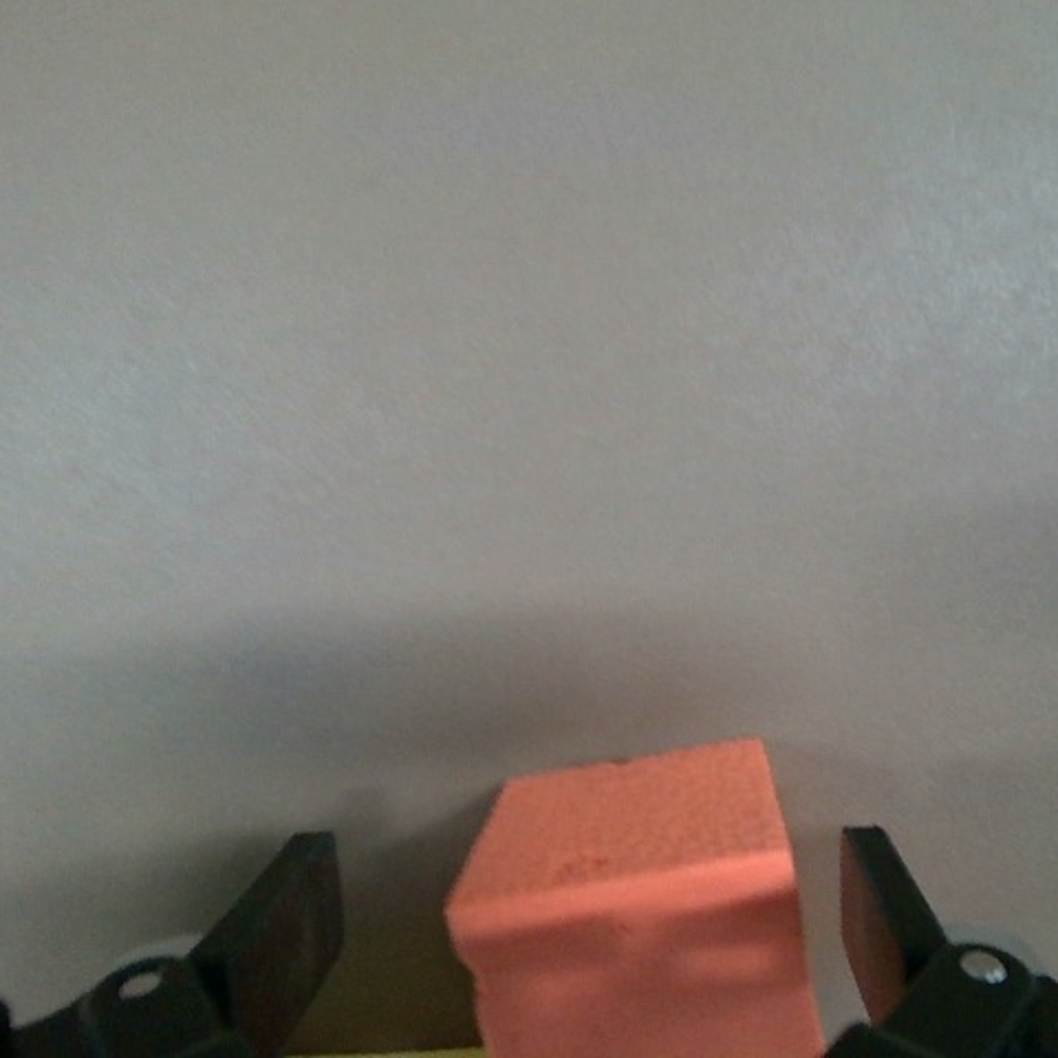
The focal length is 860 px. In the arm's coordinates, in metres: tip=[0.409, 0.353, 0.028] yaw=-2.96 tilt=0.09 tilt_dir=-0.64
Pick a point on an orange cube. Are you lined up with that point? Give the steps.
Orange cube: at (624, 900)
Where the gripper would land: (592, 843)
Error right in the image ≈ 0.008 m
Error up in the image ≈ 0.002 m
Image right, in the arm's axes = (cos(yaw), sin(yaw)) = (cos(-2.96), sin(-2.96)) = (-0.984, -0.181)
Image up, in the arm's axes = (-sin(yaw), cos(yaw)) = (0.181, -0.984)
Move = error right × image right + error up × image up = 0.008 × (-0.984, -0.181) + 0.002 × (0.181, -0.984) = (-0.008, -0.003) m
New position = tip + move = (0.409, 0.353) + (-0.008, -0.003) = (0.401, 0.350) m
Distance to move = √((-0.008)² + (-0.003)²) = 0.009 m
Lined up (within 0.02 m)? 0.009 < 0.02, so yes
